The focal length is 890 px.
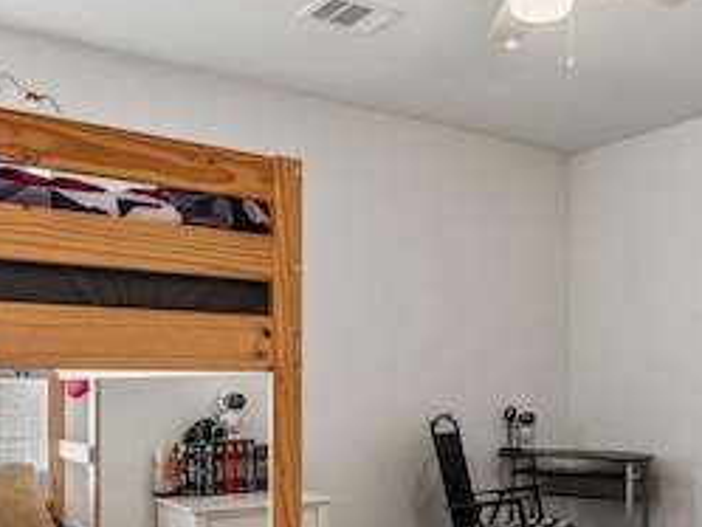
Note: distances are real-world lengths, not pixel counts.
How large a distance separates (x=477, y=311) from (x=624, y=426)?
3.44 feet

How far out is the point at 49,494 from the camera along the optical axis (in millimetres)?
3790

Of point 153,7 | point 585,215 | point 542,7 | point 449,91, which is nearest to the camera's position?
point 542,7

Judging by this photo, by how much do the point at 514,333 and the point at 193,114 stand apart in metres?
2.08

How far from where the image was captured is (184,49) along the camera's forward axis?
13.0ft

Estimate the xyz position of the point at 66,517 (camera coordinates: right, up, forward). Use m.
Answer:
(-1.17, -1.06, 3.77)

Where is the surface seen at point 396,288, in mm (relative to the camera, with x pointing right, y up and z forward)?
(247, -142, 4646)

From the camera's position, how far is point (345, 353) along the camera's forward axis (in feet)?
14.6

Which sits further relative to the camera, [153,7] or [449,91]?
[449,91]

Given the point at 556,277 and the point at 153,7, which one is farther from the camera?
the point at 556,277

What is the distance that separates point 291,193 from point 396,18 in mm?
1794

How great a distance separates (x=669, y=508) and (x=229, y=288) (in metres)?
3.46

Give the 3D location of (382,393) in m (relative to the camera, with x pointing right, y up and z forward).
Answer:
(0.17, -0.67, 4.55)

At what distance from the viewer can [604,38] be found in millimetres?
3600

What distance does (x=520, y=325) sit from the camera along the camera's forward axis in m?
5.04

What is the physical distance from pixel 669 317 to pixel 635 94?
118 cm

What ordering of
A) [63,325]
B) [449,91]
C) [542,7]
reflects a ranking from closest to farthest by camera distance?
[63,325] < [542,7] < [449,91]

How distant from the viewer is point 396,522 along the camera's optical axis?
4505 mm

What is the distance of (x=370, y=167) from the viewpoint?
464cm

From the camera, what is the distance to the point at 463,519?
14.1ft

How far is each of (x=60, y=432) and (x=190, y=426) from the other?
532 millimetres

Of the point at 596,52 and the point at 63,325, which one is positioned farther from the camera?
the point at 596,52

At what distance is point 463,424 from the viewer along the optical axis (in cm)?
478
